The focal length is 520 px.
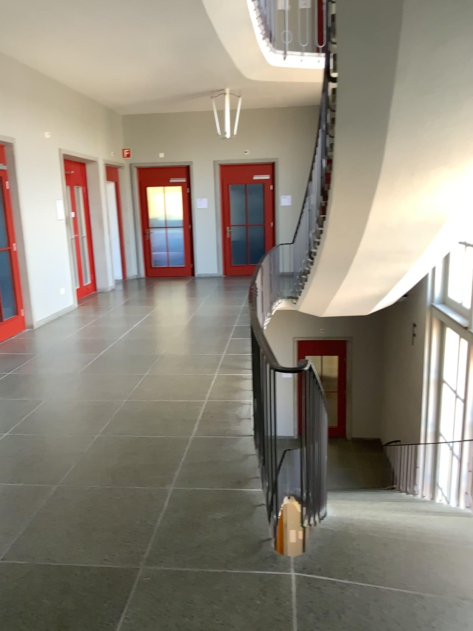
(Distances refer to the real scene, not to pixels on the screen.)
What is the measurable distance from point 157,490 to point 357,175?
9.92 ft

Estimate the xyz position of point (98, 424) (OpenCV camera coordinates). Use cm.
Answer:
(-102, 86, 391)

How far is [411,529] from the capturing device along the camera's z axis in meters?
2.84

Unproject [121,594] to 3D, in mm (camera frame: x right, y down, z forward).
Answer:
(-483, 1200, 2205)

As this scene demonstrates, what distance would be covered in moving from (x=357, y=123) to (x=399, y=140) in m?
0.36

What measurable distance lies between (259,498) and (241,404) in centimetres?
136

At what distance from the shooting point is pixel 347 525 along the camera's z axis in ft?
9.02

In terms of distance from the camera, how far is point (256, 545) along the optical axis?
2498mm

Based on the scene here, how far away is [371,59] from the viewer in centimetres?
330

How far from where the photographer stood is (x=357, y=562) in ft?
7.73

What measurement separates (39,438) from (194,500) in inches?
55.6

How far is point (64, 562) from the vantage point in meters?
2.41

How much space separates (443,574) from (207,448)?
5.41 ft

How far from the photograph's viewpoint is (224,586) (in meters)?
2.23

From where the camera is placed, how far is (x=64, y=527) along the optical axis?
2.67m

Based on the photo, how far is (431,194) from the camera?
470 centimetres

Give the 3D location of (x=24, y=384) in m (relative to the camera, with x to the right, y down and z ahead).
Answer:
(-1.92, 0.69, 4.77)

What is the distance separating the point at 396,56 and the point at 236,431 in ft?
8.79
